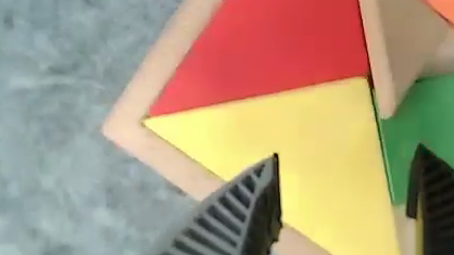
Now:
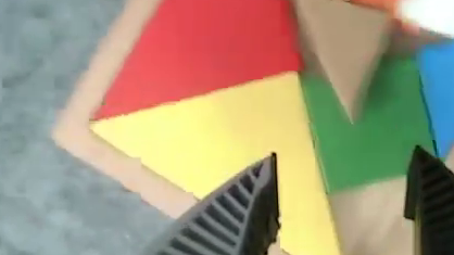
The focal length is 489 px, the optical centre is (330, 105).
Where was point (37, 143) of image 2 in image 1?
[83, 137]
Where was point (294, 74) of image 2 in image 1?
[364, 80]
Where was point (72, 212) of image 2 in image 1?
[116, 209]
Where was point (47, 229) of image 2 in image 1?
[88, 226]
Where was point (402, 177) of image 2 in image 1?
out of view
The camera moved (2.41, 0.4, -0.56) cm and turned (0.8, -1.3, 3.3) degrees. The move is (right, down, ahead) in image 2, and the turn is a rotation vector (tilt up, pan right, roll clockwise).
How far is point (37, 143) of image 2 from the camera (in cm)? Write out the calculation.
In image 1: (83, 137)
Lens distortion: small
Without the rotation = (83, 137) rotated by (-0.8, 1.3, -3.3) degrees = (99, 157)
Parallax in x = 99 − 37 = 62 px
Pixels from centre = 99 − 330 = -231 px
Depth = (focal length × move right − pixels from centre × move ahead) ÷ parallax = (489 × 2.41 − (-231) × (-0.56)) ÷ 62 = (1178.49 − 129.36) ÷ 62 = 1049.13 ÷ 62 = 16.9 cm
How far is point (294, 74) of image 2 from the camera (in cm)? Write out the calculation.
In image 1: (364, 80)
Lens distortion: small
Without the rotation = (364, 80) rotated by (-0.8, 1.3, -3.3) degrees = (374, 85)
Parallax in x = 374 − 294 = 80 px
Pixels from centre = 374 − 330 = 44 px
Depth = (focal length × move right − pixels from centre × move ahead) ÷ parallax = (489 × 2.41 − 44 × (-0.56)) ÷ 80 = (1178.49 − (-24.64)) ÷ 80 = 1203.13 ÷ 80 = 15.0 cm
